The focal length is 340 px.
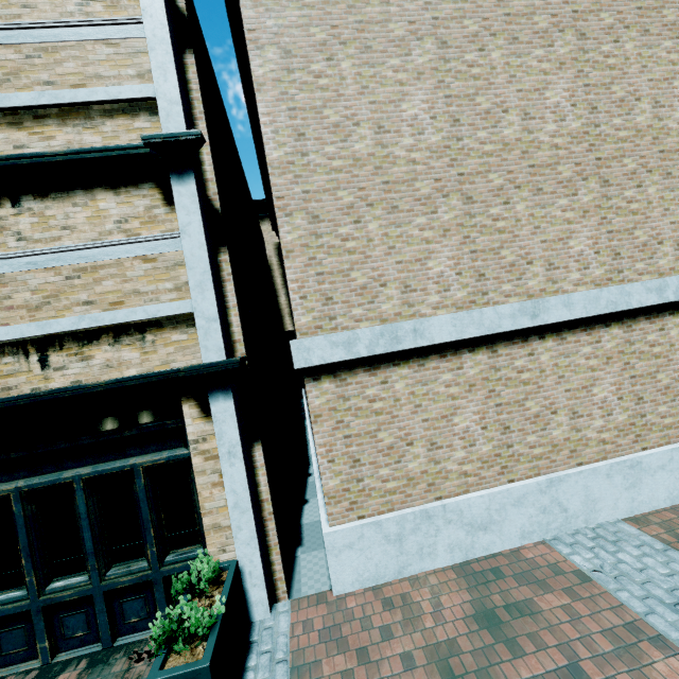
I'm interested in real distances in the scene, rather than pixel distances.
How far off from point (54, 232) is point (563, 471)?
25.6 feet

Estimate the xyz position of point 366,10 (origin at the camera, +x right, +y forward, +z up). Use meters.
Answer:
(0.39, 4.86, 4.71)

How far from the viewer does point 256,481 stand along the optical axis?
4.84m

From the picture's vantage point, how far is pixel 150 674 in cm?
291

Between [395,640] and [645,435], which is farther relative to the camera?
[645,435]

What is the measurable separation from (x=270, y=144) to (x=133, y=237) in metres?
2.19

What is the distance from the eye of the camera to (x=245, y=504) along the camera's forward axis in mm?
4383

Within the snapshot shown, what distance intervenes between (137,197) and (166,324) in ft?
5.49

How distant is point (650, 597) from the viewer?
3.78m

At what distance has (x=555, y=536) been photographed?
5.01 m

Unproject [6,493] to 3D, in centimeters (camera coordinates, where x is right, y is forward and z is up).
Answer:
(-420, 429, -195)

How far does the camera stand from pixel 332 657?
3.74 m

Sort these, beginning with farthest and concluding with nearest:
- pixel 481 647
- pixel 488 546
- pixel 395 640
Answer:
1. pixel 488 546
2. pixel 395 640
3. pixel 481 647

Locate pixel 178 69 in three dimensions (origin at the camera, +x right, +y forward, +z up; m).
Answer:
(-2.14, 4.52, 3.59)

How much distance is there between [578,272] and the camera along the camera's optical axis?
525 centimetres

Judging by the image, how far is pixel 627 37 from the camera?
17.7ft

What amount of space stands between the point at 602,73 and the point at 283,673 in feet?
30.3

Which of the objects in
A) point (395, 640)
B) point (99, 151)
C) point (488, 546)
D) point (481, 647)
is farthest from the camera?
point (488, 546)

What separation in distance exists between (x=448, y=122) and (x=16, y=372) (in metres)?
6.71

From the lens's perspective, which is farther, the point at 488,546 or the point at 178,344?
the point at 488,546

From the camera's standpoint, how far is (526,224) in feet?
16.9

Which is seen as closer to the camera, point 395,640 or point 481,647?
point 481,647

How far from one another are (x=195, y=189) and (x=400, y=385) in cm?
378
